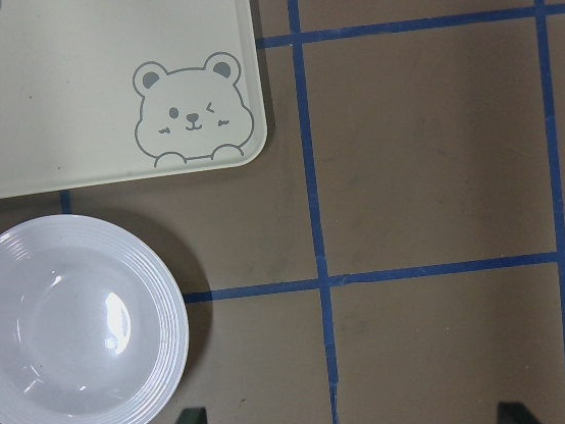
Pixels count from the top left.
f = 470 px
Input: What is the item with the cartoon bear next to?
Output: The pale tray with the bear is next to a round white dish.
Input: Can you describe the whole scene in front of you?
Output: I'm looking down at a brown surface crossed by dark blue lines that form a grid. On the left are a pale tray with a winking cartoon bear drawn on it and a shiny round white dish. The right side of the surface is empty, and two dark tips poke in at the bottom edge of the view.
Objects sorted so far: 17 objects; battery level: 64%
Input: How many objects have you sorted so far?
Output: I have sorted 17 objects so far.
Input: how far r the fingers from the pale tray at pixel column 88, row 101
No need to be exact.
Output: 43 centimeters
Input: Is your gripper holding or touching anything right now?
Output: No, my gripper doesn't appear to be holding or touching anything.
